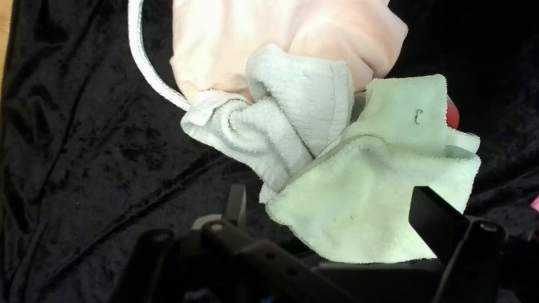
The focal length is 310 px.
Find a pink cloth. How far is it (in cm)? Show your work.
Pixel: (350, 30)
Edges: (173, 50), (400, 50)
Apparent size = 400 − 173 = 227 px
Real size ≈ 22.1 cm
Depth = focal length × real size ÷ apparent size = 310 × 22.1 ÷ 227 = 30.2 cm
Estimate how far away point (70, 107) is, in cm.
35.7
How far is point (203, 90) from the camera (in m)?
0.302
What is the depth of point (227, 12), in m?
0.274
